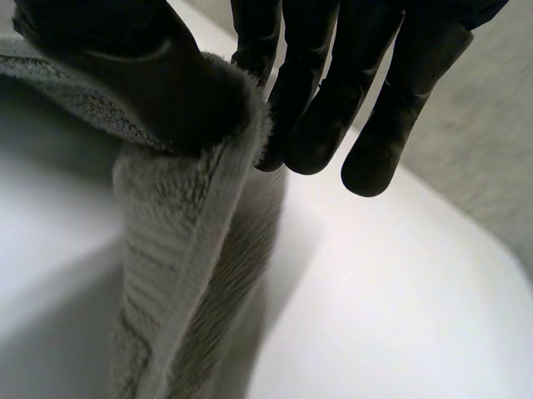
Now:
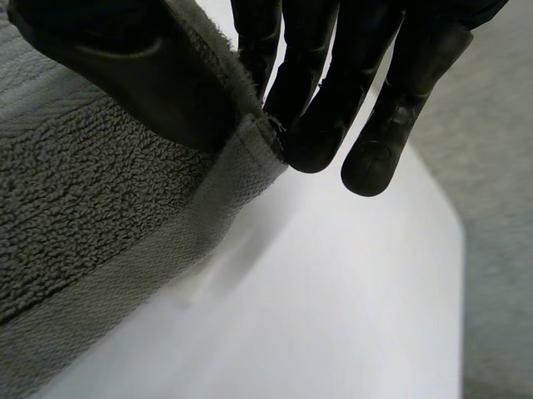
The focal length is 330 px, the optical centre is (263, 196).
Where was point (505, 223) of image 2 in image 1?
out of view
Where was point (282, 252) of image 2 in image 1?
[406, 312]
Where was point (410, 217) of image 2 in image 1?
[471, 257]
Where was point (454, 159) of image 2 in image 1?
[481, 196]
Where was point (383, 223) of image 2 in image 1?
[456, 268]
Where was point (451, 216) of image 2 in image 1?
[499, 247]
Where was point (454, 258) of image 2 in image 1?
[522, 285]
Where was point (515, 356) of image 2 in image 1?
out of view
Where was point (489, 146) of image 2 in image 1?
[508, 178]
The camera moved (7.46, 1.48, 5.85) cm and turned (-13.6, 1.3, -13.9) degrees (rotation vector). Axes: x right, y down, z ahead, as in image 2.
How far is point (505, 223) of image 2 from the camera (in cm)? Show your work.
Same point in image 1: out of view, so can't triangulate
Estimated depth ≈ 53.9 cm
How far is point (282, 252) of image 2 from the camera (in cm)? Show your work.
Same point in image 1: (406, 312)
Lens distortion: small
With the camera's turn undone = (406, 312) rotated by (13.6, -1.3, 13.9) degrees = (368, 257)
Disparity in x = 368 - 282 = 86 px
Pixels from centre = 368 - 263 = 105 px
Depth = (focal length * move right - pixels from centre * move ahead) / disparity = (330 * 7.46 - 105 * 5.85) / 86 = (2461.8 - 614.25) / 86 = 1847.55 / 86 = 21.5 cm
